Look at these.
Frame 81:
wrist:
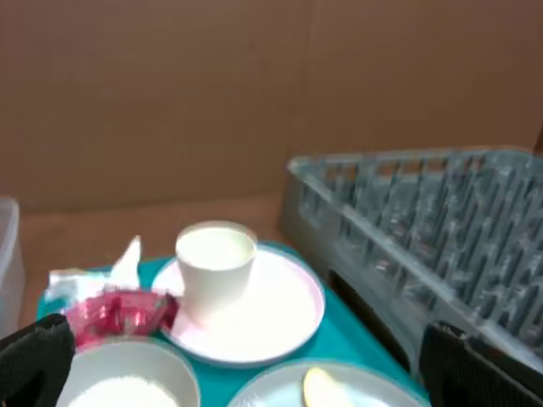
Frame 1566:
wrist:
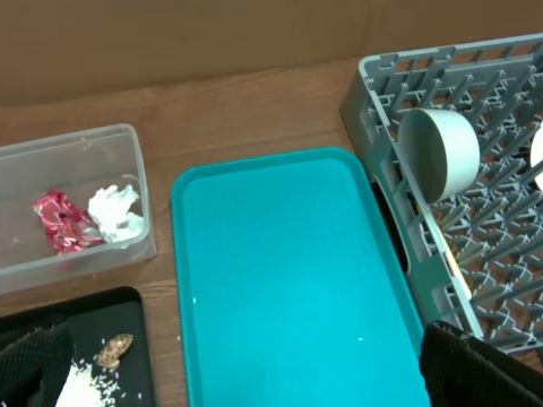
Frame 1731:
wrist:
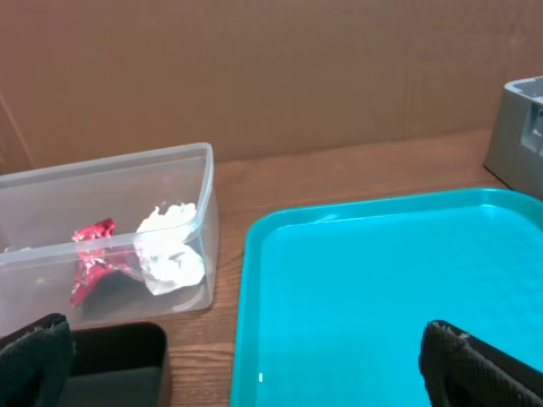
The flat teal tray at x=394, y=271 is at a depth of 34.2 centimetres.
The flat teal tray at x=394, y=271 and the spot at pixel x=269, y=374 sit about 14.9 centimetres from each other.
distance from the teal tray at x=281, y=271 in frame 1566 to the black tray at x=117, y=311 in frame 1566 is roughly 22.9 centimetres
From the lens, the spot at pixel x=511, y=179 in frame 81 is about 73.7 centimetres away.
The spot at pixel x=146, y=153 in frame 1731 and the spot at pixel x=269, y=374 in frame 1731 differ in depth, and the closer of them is the spot at pixel x=269, y=374 in frame 1731.
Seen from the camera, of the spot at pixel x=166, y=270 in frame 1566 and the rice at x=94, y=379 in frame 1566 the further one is the spot at pixel x=166, y=270 in frame 1566.
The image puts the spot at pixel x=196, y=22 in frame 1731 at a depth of 53.2 centimetres.
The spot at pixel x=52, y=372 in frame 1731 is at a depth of 8.3 centimetres.
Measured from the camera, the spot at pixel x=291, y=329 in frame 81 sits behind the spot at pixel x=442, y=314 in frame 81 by 7.5 centimetres.
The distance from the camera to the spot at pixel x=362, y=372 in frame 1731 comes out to 26.0 centimetres.
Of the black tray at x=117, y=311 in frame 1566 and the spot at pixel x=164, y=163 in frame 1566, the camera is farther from the spot at pixel x=164, y=163 in frame 1566.
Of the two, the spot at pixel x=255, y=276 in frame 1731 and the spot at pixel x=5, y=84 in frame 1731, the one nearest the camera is the spot at pixel x=255, y=276 in frame 1731.
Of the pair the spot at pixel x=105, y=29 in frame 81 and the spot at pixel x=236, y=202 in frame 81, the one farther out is the spot at pixel x=236, y=202 in frame 81.
